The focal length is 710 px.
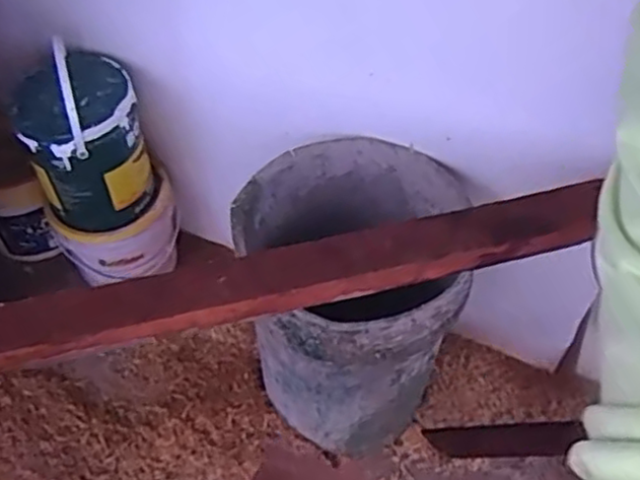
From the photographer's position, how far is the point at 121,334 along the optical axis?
2.092 feet

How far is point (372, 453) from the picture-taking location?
108.2 centimetres

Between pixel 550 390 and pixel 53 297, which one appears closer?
pixel 53 297

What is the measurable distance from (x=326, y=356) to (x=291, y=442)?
30.6cm

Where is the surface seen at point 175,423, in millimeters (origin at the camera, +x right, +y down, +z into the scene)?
(-221, 281, 1092)

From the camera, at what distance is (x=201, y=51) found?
3.806 ft

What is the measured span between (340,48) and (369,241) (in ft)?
1.968

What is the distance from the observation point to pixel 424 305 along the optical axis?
31.02 inches

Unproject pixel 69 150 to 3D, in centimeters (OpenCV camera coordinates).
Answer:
(-33.5, -12.0, 95.6)

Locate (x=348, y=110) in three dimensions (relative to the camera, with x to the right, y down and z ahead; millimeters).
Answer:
(51, -234, 1284)

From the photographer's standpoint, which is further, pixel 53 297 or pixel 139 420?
pixel 139 420

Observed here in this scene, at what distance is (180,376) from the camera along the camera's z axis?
1148 mm

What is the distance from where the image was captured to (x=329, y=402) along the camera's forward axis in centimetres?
94.0

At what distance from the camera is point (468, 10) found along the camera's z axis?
1170 mm

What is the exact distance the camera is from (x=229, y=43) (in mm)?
1160

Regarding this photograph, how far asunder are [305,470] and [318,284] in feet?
0.607

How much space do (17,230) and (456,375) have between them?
0.781m

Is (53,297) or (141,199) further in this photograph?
(141,199)

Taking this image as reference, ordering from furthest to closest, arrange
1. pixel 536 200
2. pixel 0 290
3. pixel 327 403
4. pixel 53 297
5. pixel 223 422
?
pixel 0 290 → pixel 223 422 → pixel 327 403 → pixel 536 200 → pixel 53 297

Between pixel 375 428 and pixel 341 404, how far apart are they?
4.94 inches

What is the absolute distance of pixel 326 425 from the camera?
1.003 m

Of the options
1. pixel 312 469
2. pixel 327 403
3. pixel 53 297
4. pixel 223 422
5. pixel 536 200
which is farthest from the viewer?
pixel 223 422

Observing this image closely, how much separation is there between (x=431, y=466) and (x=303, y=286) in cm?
54.2
